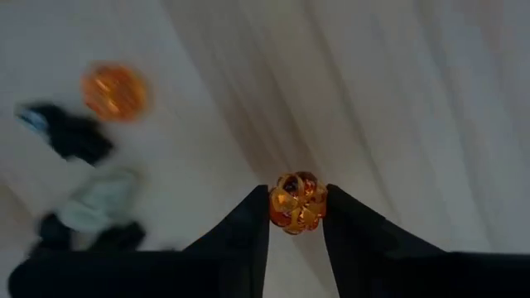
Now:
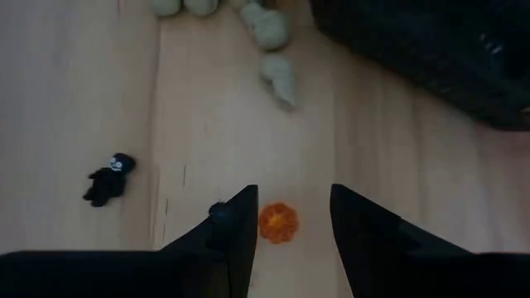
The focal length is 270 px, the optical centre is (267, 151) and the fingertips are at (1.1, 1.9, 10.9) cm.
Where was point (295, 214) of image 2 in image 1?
[138, 84]
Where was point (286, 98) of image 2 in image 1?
out of view
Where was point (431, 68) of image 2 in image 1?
out of view
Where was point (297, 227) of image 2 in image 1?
[142, 104]
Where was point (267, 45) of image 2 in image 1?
out of view
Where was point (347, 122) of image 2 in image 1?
out of view
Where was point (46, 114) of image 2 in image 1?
out of view
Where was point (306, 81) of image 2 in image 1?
out of view
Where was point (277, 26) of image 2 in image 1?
out of view
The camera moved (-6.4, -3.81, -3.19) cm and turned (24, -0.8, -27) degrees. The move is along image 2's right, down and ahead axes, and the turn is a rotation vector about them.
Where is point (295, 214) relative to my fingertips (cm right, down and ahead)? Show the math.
Same point in image 1: (138, 84)
Lens distortion: small
Without the rotation = (138, 84) rotated by (-24, 0.8, 27) degrees = (166, 147)
Disparity in x = 166 - 295 = -129 px
Pixels from centre = 166 - 267 = -101 px
Depth = (focal length * move right - pixels from centre * move ahead) / disparity = (270 * (-6.4) - (-101) * (-3.19)) / (-129) = (-1728 - 322.19) / (-129) = -2050.19 / (-129) = 15.9 cm
Right of the camera = (x - centre x) * depth / focal length = (295 - 267) * 15.9 / 270 = 1.6 cm
Down from the camera = (y - centre y) * depth / focal length = (214 - 151) * 15.9 / 270 = 3.7 cm
From the fingertips = (right, down, depth) - fingertips = (1.6, 3.7, 15.9) - (1.1, 1.9, 10.9) = (0.5, 1.8, 5.0) cm
Between the fingers? no
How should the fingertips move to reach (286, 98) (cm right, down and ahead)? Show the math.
Same point in image 1: out of view, so can't triangulate
Estimated depth: about 15.8 cm
Right of the camera = (x - centre x) * depth / focal length = (286 - 267) * 15.8 / 270 = 1.1 cm
Down from the camera = (y - centre y) * depth / focal length = (98 - 151) * 15.8 / 270 = -3.1 cm
From the fingertips = (right, down, depth) - fingertips = (1.1, -3.1, 15.8) - (1.1, 1.9, 10.9) = (0.0, -5.0, 4.9) cm
Between the fingers? no
